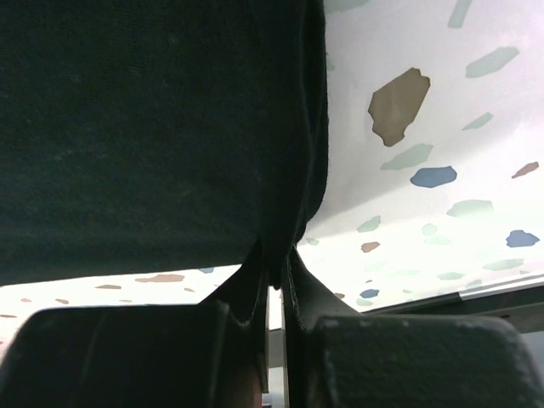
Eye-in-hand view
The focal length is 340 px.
Not the pixel distance, the real one: how far is the spot at pixel 486,216 from the spot at pixel 116,89? (in m) A rough figure will do.
Answer: about 0.14 metres
What's the front-to-back distance from the spot at pixel 116,89 to the spot at pixel 444,295, relative to the camera? (in m) A rough figure will do.
Answer: about 0.13 metres
Depth reading at the spot at pixel 395,163? (in m) A rough figure will do.
Answer: about 0.11 metres
